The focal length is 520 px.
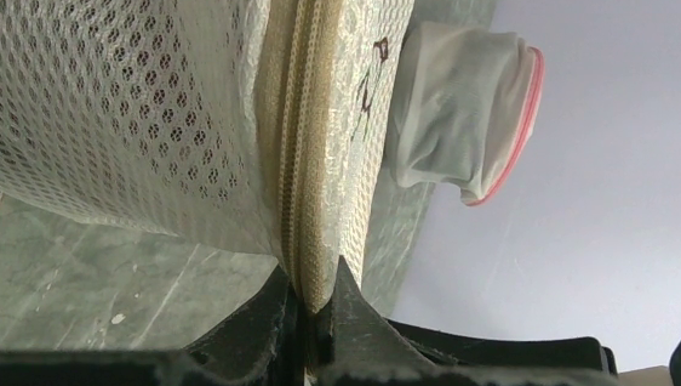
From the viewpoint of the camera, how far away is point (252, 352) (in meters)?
0.078

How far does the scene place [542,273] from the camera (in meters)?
0.723

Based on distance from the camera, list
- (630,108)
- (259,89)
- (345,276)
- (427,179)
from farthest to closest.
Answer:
1. (630,108)
2. (427,179)
3. (345,276)
4. (259,89)

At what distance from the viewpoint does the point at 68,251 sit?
0.782ft

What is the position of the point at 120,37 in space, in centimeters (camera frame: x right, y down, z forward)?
(-5.0, -3.5, 11.9)

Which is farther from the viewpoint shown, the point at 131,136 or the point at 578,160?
the point at 578,160

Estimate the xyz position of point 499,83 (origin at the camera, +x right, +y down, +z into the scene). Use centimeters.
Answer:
(13.1, -9.0, 43.0)

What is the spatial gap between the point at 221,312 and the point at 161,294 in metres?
0.067

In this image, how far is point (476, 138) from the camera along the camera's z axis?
0.426 meters

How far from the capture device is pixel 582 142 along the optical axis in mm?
732

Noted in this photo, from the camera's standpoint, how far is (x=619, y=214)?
697 mm

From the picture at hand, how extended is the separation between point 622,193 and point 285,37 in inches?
28.40

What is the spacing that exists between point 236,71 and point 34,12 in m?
0.064

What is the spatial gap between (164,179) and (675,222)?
722mm

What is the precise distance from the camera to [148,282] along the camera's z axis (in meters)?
0.290

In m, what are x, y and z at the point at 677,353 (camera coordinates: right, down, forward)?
(0.129, 0.061, 0.197)

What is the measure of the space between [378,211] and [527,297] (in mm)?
293

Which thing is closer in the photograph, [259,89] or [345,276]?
[259,89]

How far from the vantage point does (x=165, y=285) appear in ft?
0.996

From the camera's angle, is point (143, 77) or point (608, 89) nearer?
point (143, 77)

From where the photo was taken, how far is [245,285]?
379mm

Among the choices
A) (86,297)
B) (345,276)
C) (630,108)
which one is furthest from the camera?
(630,108)
